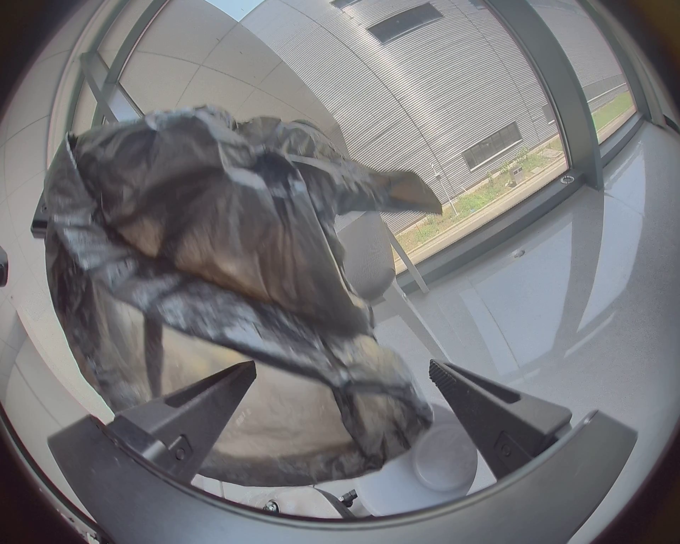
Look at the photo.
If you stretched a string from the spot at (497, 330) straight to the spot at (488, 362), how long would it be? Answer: About 9.9 cm.
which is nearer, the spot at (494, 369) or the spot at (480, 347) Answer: The spot at (494, 369).
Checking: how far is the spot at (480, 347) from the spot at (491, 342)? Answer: About 3.4 cm.
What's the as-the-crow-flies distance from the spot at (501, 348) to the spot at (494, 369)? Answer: About 6.3 cm.
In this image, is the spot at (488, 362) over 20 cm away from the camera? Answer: Yes.
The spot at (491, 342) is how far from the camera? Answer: About 40.9 cm.
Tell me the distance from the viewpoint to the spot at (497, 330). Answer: About 41.6 cm.
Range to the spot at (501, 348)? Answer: About 37.5 cm.
